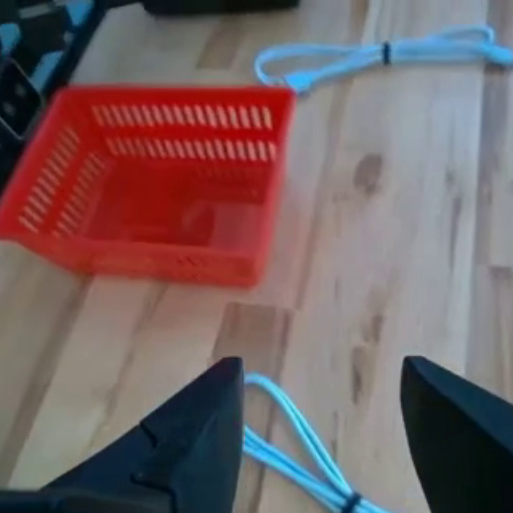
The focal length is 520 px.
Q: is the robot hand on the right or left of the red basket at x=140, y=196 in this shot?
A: right
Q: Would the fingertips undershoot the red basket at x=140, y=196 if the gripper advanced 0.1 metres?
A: yep
